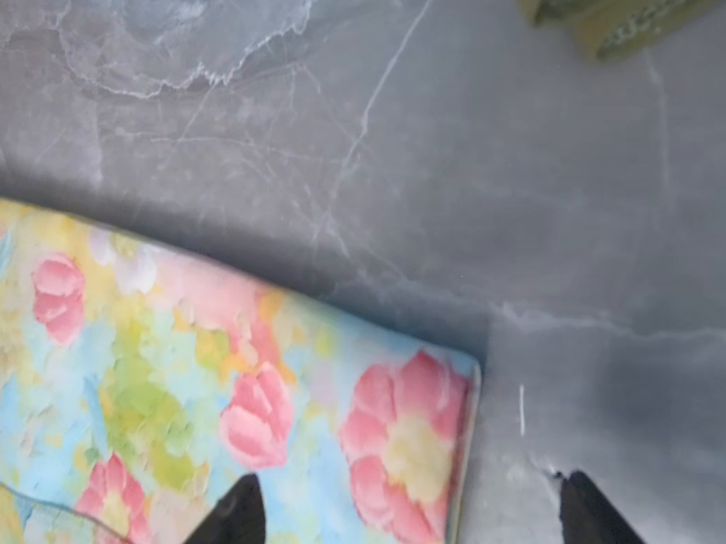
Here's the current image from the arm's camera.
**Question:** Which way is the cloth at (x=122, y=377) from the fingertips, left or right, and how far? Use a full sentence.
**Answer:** The left/right gap between the gripper fingers and the cloth at (x=122, y=377) measures 4.3in to the left.

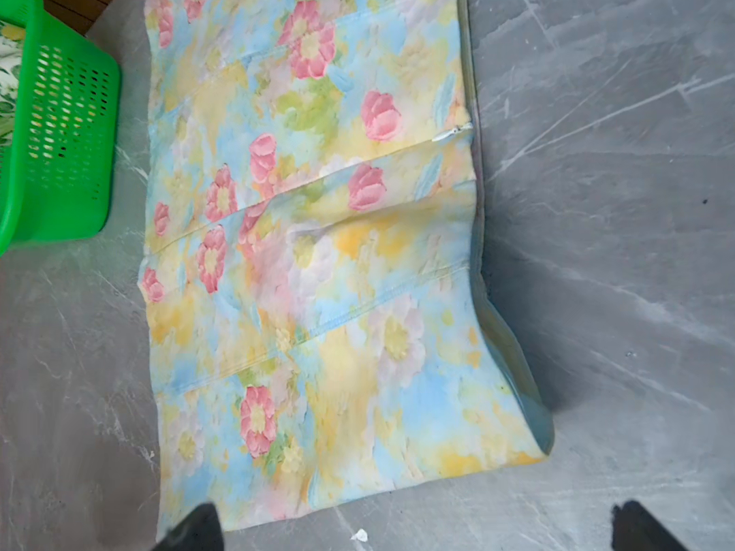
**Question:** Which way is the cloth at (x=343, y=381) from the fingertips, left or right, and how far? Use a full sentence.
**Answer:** The left/right gap between the gripper fingers and the cloth at (x=343, y=381) measures 1.6in to the left.

